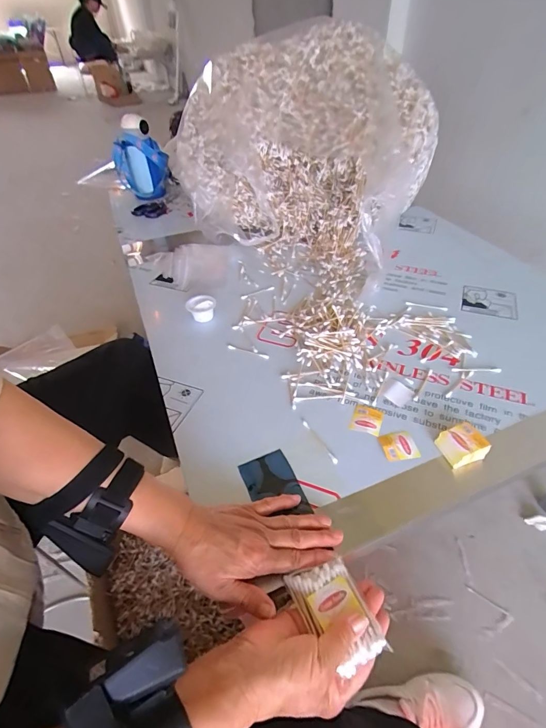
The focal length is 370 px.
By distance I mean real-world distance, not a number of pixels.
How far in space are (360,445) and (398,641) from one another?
0.489 m

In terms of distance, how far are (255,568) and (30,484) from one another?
0.210 meters

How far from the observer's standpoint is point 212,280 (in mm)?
781

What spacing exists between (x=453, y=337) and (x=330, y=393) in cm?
24.5

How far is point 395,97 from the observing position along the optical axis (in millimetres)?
740

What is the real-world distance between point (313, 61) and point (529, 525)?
3.640 feet

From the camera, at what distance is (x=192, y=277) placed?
2.582ft

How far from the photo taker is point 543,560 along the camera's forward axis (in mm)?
786

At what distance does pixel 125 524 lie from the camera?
334mm

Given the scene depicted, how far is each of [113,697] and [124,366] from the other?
1.504 ft

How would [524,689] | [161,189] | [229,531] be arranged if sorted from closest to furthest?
[229,531] → [524,689] → [161,189]

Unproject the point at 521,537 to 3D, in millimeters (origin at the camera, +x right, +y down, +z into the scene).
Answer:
(564, 393, 842)

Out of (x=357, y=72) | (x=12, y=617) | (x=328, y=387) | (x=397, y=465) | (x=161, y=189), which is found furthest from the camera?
(x=161, y=189)

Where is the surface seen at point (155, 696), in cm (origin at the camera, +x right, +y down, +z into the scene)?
(-7.9, 22.4, 25.1)

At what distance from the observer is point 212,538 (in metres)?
0.352

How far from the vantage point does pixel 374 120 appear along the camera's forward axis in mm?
738

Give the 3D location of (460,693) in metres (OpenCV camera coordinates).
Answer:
(0.306, 0.537, 0.605)

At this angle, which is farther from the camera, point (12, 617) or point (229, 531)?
point (229, 531)

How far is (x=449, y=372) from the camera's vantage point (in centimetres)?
56.7

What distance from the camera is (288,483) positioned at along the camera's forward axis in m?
0.446

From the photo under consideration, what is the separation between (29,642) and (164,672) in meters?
0.160

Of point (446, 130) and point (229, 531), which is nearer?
point (229, 531)

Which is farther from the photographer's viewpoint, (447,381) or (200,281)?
(200,281)
